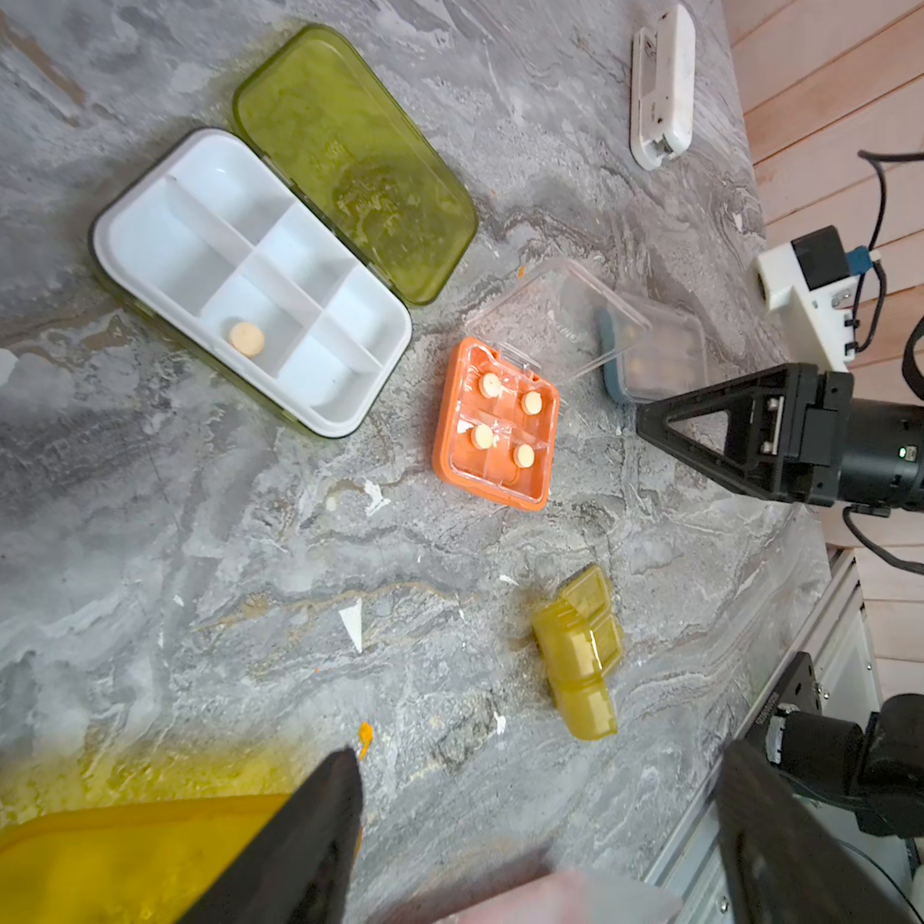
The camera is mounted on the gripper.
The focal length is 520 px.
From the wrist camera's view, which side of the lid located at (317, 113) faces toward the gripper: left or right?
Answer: right
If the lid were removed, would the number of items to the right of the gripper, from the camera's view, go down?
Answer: no
